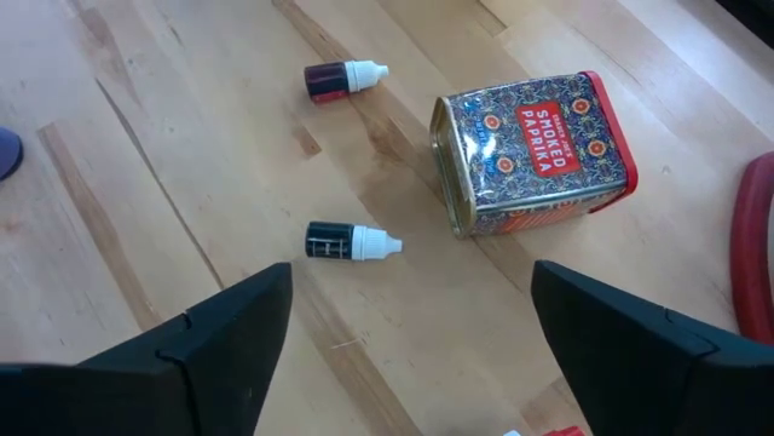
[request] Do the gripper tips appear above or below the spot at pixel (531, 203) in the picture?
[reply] below
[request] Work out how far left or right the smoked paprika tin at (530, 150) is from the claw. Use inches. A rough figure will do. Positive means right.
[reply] 2
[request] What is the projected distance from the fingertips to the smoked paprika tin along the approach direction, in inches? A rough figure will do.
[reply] 3
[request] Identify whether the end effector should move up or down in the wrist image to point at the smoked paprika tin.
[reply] up
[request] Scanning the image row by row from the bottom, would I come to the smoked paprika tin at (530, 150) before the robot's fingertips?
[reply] no
